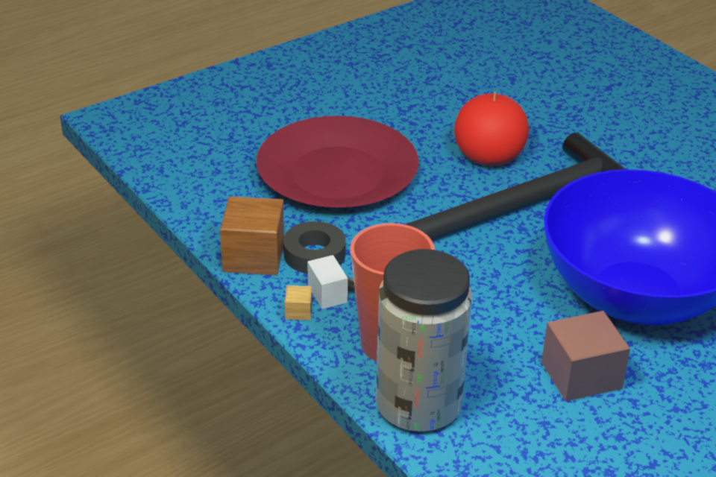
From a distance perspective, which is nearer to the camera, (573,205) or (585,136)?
(573,205)

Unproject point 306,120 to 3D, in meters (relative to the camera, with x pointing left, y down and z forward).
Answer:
(0.059, -0.134, 1.446)

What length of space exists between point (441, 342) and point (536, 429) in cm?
13.9

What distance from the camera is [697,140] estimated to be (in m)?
1.463

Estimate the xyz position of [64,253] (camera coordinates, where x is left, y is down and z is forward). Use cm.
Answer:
(52.2, 2.6, 226.5)

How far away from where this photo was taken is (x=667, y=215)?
1.284 meters

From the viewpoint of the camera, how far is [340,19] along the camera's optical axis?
2.970 meters

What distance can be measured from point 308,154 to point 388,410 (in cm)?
41.8

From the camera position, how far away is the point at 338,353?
1172 millimetres

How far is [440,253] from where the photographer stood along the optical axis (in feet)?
3.452

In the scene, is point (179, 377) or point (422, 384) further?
point (179, 377)

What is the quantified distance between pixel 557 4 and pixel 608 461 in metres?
0.825

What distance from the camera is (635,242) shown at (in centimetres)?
128.8

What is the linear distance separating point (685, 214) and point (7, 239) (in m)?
1.399

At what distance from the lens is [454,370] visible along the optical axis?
1058mm

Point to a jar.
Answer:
(422,339)

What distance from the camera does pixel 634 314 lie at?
1.152m

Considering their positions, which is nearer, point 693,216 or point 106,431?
point 693,216
